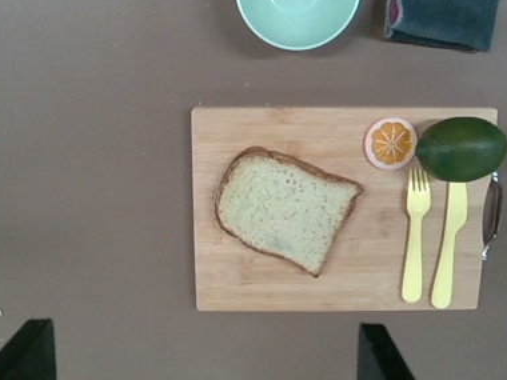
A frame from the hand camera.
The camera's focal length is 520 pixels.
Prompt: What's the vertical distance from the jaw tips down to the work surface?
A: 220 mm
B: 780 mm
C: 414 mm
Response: C

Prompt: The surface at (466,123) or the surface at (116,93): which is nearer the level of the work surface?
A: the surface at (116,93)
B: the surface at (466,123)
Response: A

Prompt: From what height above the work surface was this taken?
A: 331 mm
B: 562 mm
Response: B

